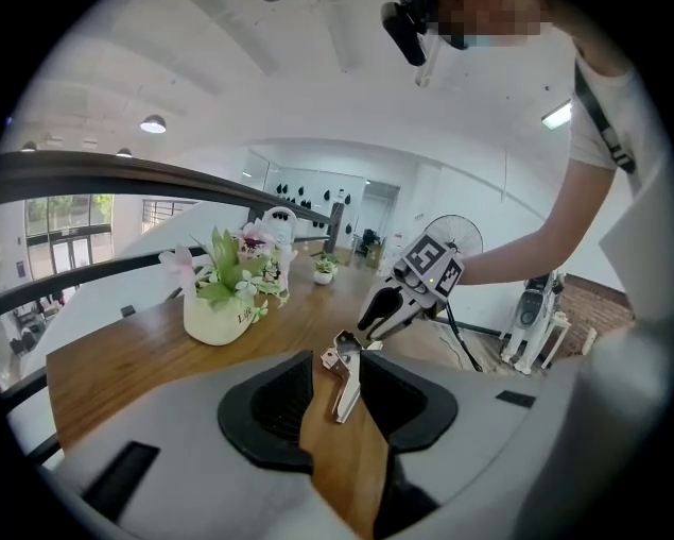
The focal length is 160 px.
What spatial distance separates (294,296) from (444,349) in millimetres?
406

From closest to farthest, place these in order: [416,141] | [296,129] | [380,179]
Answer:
[416,141]
[296,129]
[380,179]

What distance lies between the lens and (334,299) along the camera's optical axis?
46.4 cm

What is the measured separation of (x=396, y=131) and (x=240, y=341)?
8.708ft

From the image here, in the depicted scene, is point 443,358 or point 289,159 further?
point 289,159

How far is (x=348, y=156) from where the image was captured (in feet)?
10.12

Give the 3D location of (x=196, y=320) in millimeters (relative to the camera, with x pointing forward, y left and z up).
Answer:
(178, 198, -71)

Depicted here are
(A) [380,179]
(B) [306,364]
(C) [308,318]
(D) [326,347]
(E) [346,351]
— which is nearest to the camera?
(B) [306,364]

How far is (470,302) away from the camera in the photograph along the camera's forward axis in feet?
6.61

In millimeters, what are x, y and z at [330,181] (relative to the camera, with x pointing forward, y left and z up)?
(3820, 163, 2292)

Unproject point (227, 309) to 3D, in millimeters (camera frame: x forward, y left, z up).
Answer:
(198, 155, -57)

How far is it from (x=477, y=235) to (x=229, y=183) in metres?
2.31

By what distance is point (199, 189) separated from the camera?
1.146ft

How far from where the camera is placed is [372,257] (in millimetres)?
4474

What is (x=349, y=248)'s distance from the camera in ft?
13.45

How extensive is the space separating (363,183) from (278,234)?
3990 mm

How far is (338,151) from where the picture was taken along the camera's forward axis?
117.80 inches

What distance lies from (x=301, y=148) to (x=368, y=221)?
2.53 m

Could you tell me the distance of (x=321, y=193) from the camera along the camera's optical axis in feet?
12.96

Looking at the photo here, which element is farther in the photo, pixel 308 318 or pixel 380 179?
pixel 380 179

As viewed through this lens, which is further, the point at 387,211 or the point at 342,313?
the point at 387,211

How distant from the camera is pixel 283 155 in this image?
11.323ft

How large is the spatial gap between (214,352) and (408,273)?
330 millimetres
